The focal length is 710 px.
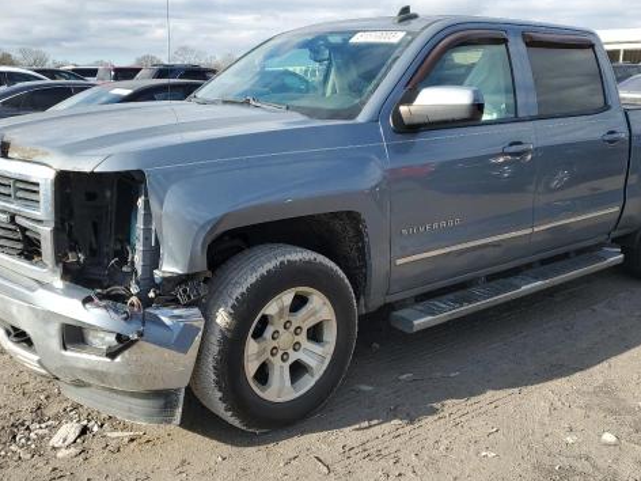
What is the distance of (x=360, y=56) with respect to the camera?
415 centimetres

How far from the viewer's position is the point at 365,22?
459 centimetres

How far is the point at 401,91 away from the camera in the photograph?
380cm

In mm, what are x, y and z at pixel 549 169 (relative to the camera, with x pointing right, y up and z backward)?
(1481, 462, -4549)

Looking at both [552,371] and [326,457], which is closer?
[326,457]

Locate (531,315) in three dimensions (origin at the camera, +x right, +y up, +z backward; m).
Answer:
(1.57, -0.56, -5.24)

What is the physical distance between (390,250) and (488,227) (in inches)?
31.9

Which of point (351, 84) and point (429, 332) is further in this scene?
point (429, 332)

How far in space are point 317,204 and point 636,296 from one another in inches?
141

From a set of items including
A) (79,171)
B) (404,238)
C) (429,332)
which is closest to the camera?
(79,171)

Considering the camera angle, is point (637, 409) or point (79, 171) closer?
point (79, 171)

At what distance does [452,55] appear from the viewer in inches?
164

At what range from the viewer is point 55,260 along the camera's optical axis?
3067 mm

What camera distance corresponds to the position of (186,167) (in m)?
3.03

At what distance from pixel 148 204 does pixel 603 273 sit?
187 inches

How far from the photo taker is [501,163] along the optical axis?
4206mm

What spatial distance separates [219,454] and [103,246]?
111cm

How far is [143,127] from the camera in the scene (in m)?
3.38

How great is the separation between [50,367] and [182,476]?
2.47 feet

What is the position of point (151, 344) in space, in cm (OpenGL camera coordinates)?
(-70, -43, -296)

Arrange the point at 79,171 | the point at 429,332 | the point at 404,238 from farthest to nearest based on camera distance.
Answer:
1. the point at 429,332
2. the point at 404,238
3. the point at 79,171

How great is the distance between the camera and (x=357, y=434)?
354cm

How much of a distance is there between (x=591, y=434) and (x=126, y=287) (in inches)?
94.3
